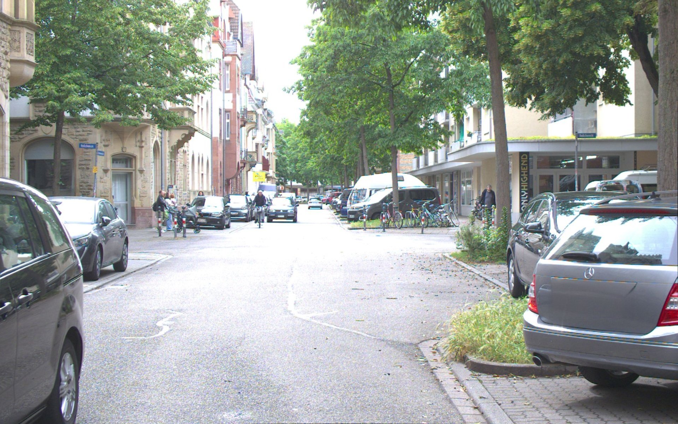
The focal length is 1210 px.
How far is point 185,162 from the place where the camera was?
191ft

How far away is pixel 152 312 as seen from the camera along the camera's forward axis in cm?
1535

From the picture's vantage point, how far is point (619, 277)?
7.84 m

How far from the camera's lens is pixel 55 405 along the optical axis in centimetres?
709

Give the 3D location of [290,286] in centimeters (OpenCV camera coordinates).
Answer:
(-73, 124, 1910)

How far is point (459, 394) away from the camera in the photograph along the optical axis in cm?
909

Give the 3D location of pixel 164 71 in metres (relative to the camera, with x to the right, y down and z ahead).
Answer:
(-5.85, -4.58, 41.12)

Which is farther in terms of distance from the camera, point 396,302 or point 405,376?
point 396,302

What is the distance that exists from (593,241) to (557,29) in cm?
2610

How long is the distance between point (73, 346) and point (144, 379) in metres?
2.84

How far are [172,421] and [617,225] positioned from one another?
339cm

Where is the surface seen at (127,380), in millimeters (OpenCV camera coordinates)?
(-1706, 1394, 9869)

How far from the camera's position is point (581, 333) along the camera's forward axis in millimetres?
8050

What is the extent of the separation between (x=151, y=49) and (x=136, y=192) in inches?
394

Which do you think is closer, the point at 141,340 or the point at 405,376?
the point at 405,376

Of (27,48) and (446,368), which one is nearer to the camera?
(446,368)

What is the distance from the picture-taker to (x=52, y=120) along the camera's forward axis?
139 ft

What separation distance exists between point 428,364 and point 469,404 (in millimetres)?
1998

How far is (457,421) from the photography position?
7992 mm

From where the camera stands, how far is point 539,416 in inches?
320

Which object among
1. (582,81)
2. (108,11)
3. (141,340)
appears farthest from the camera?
(108,11)

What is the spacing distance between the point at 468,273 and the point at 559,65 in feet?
46.5

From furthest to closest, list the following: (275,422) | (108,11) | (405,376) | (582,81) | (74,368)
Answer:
1. (108,11)
2. (582,81)
3. (405,376)
4. (275,422)
5. (74,368)
